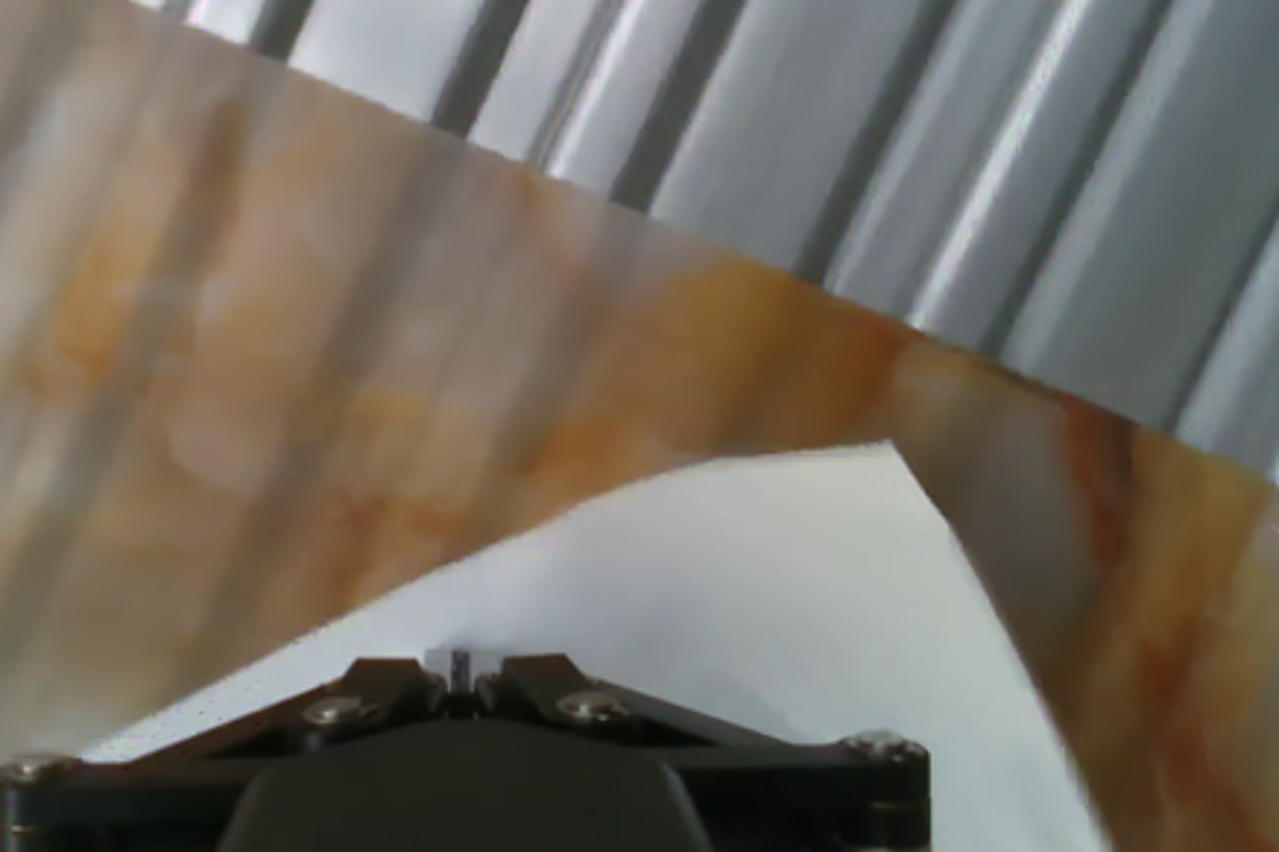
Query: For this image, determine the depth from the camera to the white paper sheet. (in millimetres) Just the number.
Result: 267
